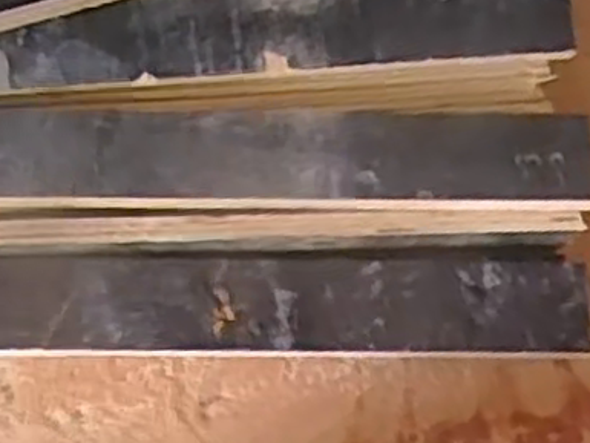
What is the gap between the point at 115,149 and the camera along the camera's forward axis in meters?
0.517

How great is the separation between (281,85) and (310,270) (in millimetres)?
96

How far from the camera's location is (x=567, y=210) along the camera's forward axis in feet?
1.724

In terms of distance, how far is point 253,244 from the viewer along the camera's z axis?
1.744 feet

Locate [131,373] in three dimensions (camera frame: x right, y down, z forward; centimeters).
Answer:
(-8.7, 8.0, 54.2)

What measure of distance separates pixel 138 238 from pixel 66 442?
11.0 centimetres

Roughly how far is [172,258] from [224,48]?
0.364ft

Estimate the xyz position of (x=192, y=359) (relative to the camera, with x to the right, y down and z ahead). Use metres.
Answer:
(-0.054, 0.072, 0.542)

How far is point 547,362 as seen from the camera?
55.5 centimetres

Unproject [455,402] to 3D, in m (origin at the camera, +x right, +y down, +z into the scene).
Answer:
(0.083, 0.094, 0.545)

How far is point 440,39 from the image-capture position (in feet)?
1.783

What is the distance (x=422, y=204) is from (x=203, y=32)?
142 mm

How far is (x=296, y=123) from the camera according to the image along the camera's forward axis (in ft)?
1.713

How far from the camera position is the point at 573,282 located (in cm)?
53.1

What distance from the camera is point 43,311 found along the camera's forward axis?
20.32 inches

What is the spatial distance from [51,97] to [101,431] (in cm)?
17.2

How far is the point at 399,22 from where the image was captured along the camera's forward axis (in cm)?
54.1

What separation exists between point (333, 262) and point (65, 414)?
160 mm
